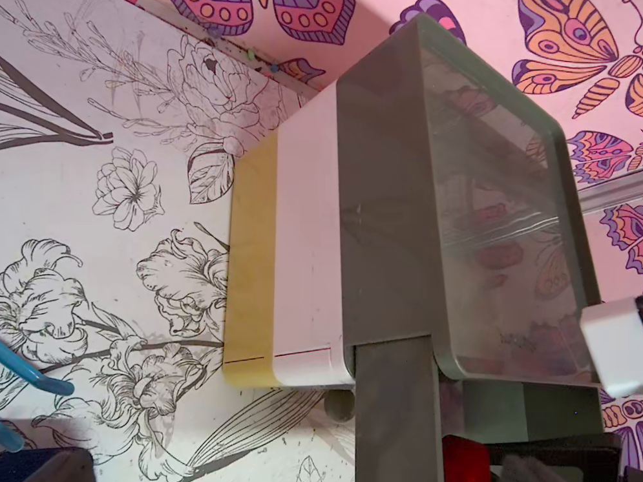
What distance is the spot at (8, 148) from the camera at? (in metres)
0.293
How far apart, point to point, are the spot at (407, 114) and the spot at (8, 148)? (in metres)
0.272
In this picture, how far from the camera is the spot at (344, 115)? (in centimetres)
29.7
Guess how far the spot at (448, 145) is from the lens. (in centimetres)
25.8
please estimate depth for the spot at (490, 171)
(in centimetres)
28.8
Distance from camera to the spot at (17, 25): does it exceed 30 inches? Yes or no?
No
